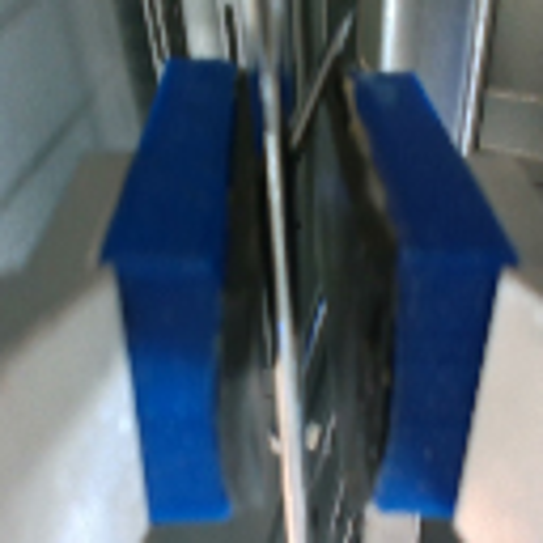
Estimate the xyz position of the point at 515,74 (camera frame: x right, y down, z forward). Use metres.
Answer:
(0.121, -0.073, 0.263)

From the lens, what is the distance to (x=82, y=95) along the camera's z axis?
0.440ft

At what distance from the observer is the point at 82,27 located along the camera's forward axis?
13.2 centimetres

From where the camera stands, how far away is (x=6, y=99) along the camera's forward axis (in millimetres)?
114

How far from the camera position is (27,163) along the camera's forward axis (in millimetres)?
119

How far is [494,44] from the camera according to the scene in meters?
0.258

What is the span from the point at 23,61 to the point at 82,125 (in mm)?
20

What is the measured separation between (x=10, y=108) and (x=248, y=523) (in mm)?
129

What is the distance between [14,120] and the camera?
116 millimetres

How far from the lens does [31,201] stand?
0.121 metres

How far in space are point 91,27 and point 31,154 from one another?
0.032 metres

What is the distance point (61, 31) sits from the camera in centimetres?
12.6

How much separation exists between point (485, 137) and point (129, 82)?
0.199 meters

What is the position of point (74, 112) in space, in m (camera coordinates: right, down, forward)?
(-0.049, -0.029, 0.132)

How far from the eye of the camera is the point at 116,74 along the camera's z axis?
0.145 m

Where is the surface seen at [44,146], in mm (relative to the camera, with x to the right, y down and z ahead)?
(-53, -22, 123)
